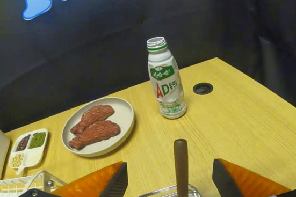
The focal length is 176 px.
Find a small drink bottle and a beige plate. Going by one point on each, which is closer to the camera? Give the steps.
Small drink bottle: at (166, 78), depth ~ 31.4 cm
Beige plate: at (122, 117), depth ~ 40.6 cm
Compare the depths: 31.4 < 40.6
Closer: small drink bottle
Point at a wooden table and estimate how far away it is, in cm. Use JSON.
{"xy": [279, 141], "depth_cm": 26.9}
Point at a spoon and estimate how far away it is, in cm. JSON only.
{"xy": [182, 195], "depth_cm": 14.4}
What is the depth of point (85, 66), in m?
0.510
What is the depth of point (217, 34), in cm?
59.9
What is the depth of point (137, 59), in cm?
55.8
